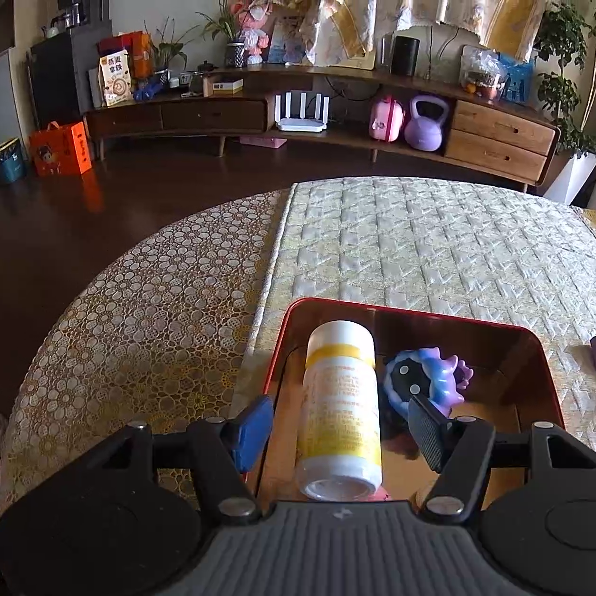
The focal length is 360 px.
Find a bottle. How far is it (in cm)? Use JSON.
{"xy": [338, 466], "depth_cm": 15.6}
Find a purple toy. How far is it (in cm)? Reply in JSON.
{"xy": [415, 372], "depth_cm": 21.3}
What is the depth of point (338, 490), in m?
0.164
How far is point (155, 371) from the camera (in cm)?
25.7
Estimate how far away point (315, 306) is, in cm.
23.6
